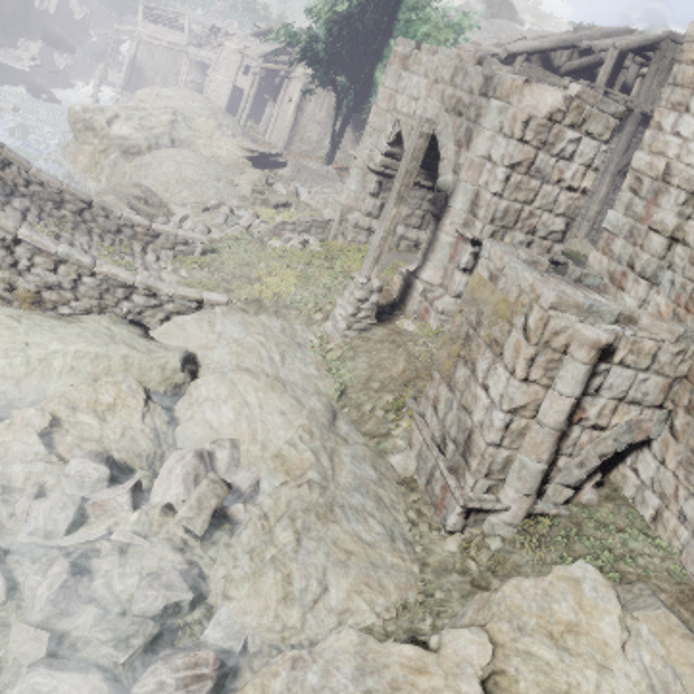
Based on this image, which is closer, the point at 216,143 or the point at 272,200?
the point at 272,200

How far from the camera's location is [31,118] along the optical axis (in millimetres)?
38546

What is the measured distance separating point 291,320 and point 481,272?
6096 mm

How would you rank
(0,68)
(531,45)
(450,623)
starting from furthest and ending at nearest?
(0,68), (531,45), (450,623)

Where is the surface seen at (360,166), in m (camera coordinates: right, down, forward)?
(0.46, -5.53, 18.07)

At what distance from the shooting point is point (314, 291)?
605 inches

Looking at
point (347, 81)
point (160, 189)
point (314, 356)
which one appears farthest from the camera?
point (347, 81)

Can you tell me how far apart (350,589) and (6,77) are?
57.1m

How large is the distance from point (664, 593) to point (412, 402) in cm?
437

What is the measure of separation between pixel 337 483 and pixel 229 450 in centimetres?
181

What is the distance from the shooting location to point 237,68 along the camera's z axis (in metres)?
51.3

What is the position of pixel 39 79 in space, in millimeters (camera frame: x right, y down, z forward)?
(-27226, -24189, 55264)

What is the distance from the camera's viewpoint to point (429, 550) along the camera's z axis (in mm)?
8725

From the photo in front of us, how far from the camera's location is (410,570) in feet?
27.5

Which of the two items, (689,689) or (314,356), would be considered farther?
(314,356)

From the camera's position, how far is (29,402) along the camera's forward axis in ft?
34.5

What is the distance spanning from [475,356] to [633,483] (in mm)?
3073

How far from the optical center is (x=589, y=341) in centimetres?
757

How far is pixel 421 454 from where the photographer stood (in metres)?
9.92

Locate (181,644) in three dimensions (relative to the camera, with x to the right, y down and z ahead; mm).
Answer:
(-1710, 3118, 7499)

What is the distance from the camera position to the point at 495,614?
5562mm

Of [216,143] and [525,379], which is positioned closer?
[525,379]

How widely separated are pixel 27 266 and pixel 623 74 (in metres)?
29.7
